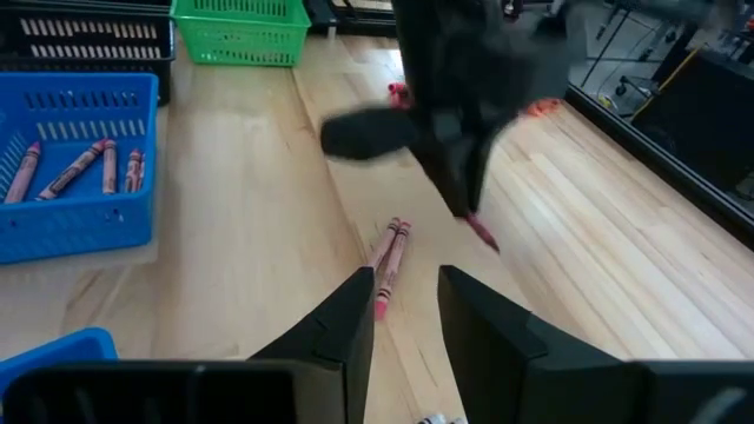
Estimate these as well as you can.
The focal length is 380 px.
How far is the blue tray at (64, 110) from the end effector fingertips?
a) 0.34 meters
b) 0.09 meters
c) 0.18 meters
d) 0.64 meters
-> a)
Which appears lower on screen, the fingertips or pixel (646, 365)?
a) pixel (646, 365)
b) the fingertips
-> a)
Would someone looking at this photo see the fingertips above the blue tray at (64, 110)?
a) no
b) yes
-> a)
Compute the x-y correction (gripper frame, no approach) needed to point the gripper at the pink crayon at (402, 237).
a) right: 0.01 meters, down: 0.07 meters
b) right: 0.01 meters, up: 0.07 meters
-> a)
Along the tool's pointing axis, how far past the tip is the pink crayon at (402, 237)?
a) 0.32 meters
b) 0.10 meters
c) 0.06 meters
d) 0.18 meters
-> d)
